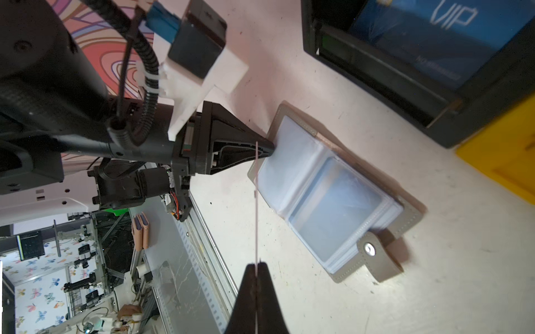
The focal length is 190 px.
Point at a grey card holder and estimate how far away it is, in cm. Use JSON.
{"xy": [346, 209], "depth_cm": 17.1}
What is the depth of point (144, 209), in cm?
68.9
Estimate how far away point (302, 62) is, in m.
0.193
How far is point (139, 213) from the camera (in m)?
0.740
